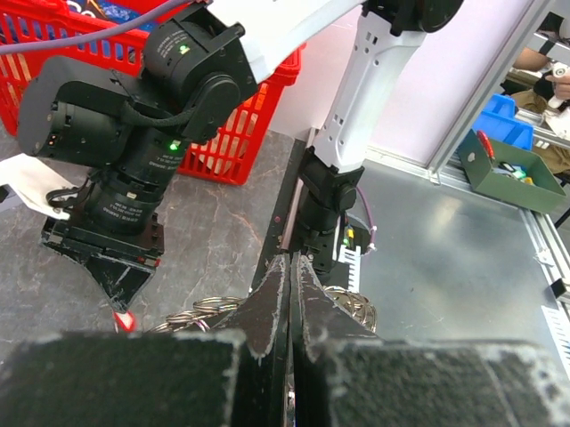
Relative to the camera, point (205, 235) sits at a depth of 57.8 cm.
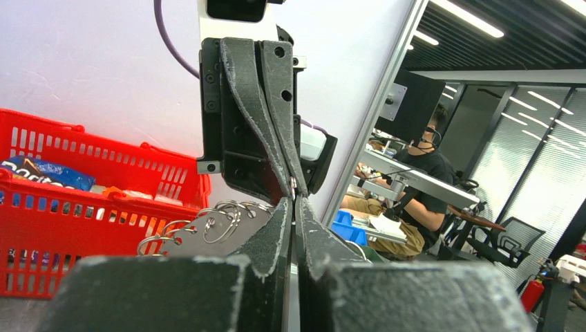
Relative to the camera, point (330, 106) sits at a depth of 81.6 cm.
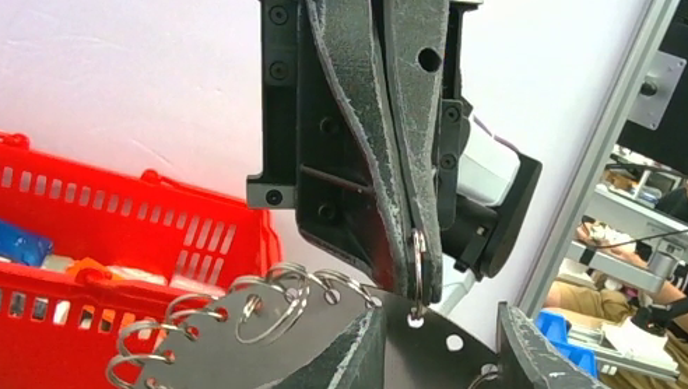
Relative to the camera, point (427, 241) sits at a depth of 15.8 cm.
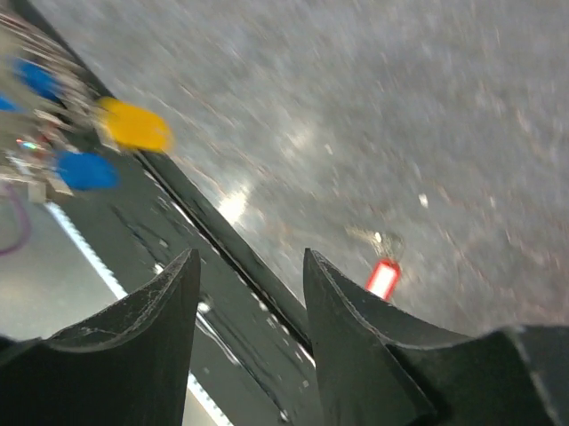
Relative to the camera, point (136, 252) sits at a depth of 41.6 cm.
